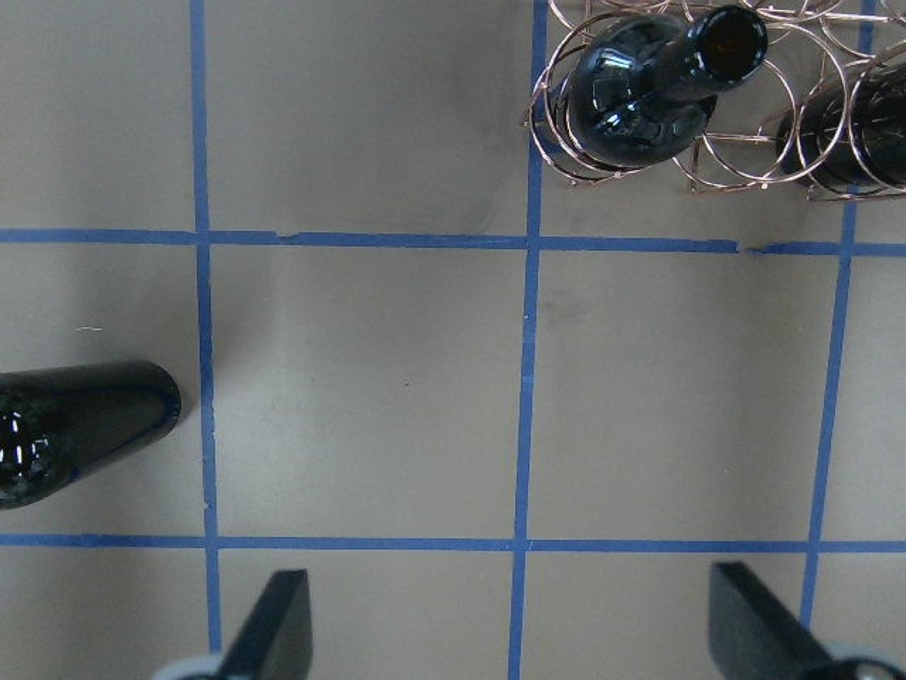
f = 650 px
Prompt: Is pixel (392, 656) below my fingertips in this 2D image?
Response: Yes.

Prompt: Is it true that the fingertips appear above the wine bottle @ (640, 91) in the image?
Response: No.

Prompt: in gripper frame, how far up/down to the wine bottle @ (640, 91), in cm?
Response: 15.6 centimeters up.

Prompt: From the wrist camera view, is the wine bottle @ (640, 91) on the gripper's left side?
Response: No.

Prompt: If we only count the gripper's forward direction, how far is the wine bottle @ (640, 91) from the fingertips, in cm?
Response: 14.5 centimeters.

